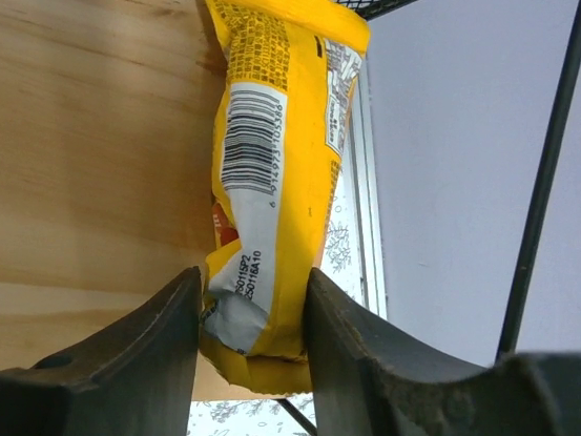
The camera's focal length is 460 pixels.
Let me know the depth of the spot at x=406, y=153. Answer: 42.5 cm
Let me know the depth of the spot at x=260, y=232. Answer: 12.7 cm
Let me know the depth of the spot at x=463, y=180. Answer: 38.4 cm
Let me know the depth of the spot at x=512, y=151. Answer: 34.7 cm
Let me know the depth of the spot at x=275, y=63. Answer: 13.5 cm
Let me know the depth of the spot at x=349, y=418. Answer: 7.4 cm
